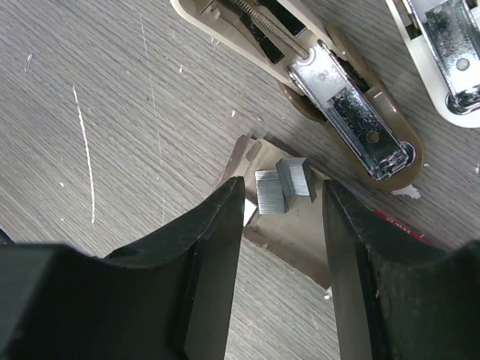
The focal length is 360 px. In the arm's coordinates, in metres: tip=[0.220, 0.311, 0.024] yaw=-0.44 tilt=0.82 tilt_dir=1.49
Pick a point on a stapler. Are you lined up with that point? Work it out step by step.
Stapler: pixel (224, 5)
Spot straight below the gripper: (282, 186)
Gap right in the image ≈ -0.003 m
Gap up in the image ≈ 0.064 m
Image right, in the arm's axes = (cos(yaw), sin(yaw)) = (cos(-0.44), sin(-0.44)) = (0.905, -0.426)
Image up, in the arm's axes = (-sin(yaw), cos(yaw)) = (0.426, 0.905)
Move = gap right × image right + gap up × image up = -0.003 × (0.905, -0.426) + 0.064 × (0.426, 0.905) = (0.025, 0.059) m
New position = tip + move = (0.220, 0.311) + (0.025, 0.059) = (0.245, 0.370) m
Length of the move = √(0.025² + 0.059²) = 0.064 m
Lined up (within 0.02 m)? 0.064 ≥ 0.02, so no
